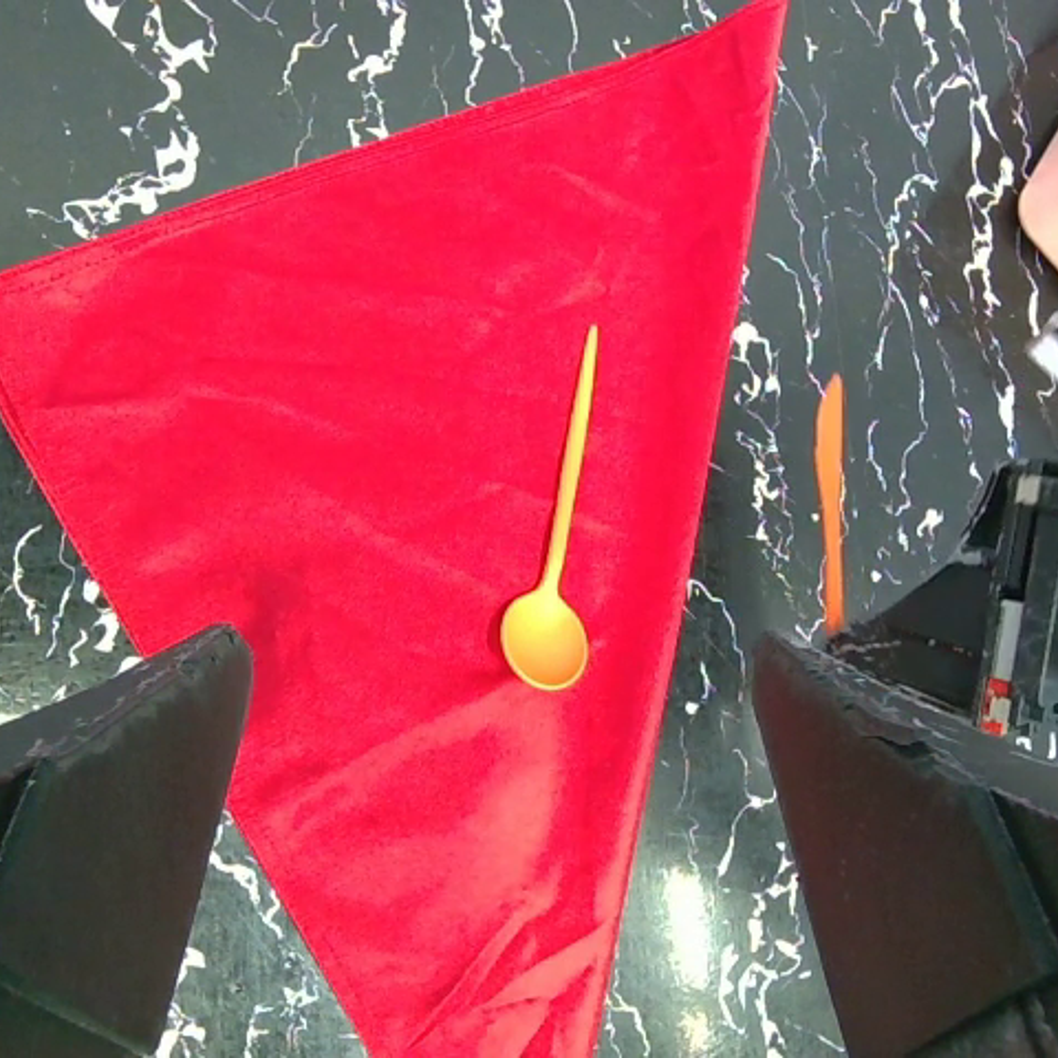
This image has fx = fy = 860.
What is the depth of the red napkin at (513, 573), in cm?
38.8
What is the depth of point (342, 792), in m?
0.347
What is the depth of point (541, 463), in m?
0.398
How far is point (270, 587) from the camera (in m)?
0.347
